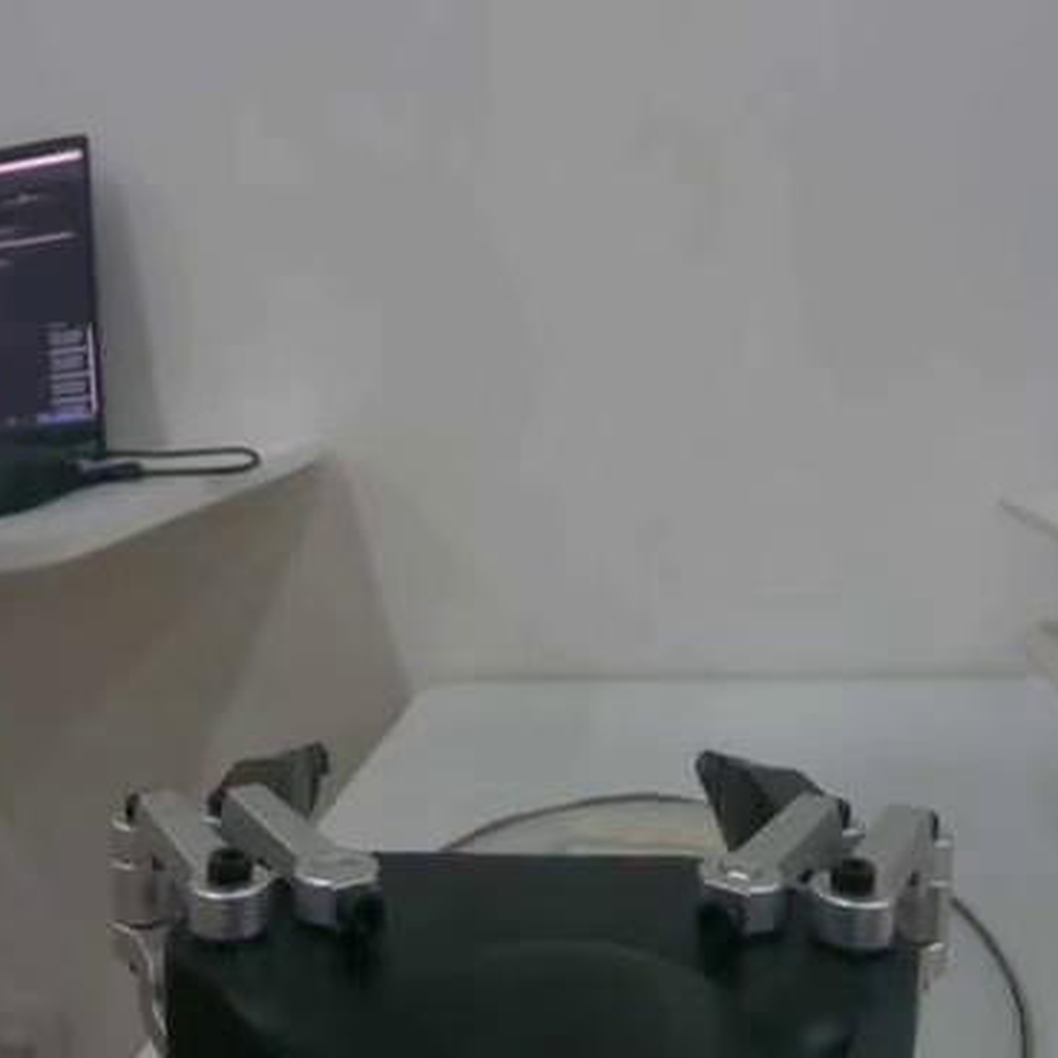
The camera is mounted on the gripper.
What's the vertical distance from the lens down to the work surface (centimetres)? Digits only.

29.4

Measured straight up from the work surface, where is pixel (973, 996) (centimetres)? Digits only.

0.0

